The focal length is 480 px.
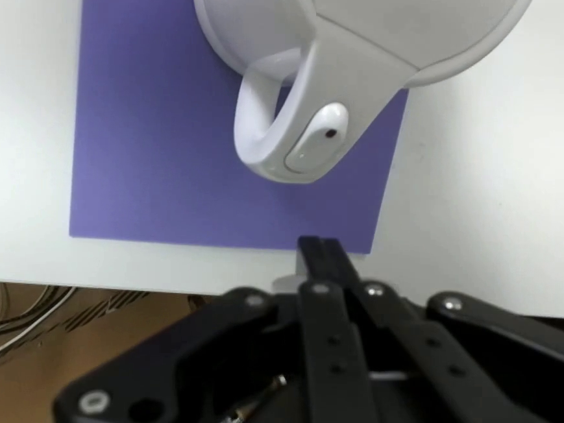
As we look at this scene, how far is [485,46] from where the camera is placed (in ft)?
0.708

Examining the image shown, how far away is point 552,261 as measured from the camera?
50.7 cm

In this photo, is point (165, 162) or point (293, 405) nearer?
point (293, 405)

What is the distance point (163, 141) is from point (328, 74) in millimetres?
191

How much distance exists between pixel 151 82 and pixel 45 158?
95 mm

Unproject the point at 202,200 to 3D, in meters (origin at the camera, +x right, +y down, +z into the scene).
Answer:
(-0.064, -0.009, 0.376)

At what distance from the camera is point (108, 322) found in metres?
0.882

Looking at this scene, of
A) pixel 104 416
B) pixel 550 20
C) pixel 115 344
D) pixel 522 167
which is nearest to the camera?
pixel 104 416

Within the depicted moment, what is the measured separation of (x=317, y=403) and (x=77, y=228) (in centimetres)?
31.9

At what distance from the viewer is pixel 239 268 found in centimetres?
40.2

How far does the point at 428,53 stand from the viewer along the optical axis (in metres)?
0.207

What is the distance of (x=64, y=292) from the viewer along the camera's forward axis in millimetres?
1071

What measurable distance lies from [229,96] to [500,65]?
0.776 feet

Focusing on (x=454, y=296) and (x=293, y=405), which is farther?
(x=454, y=296)

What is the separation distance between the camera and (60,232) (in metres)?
0.348

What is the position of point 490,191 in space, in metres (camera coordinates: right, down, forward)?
(0.190, -0.018, 0.460)

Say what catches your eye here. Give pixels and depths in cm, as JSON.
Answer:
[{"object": "white oval switch", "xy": [317, 138], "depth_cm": 20.5}, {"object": "purple mat", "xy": [141, 176], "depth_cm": 35.6}]

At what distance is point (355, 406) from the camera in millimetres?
78
